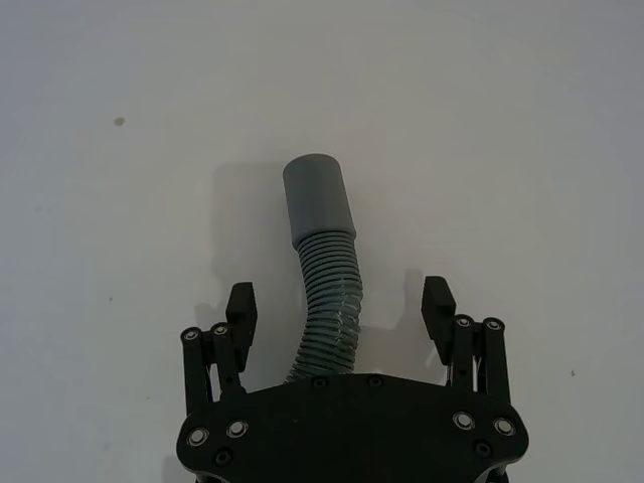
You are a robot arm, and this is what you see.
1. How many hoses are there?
One
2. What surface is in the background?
A plain, whitish surface
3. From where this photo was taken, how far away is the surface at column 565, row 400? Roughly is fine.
Approximately 0.16m
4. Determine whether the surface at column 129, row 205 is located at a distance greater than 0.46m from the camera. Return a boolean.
False
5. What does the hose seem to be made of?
It seems to be made of plastic.
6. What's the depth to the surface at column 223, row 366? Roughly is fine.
Approximately 0.14m
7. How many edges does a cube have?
Twelve
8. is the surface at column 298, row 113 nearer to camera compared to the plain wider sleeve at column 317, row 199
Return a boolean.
False
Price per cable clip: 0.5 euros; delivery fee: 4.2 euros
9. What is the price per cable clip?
0.5 euros
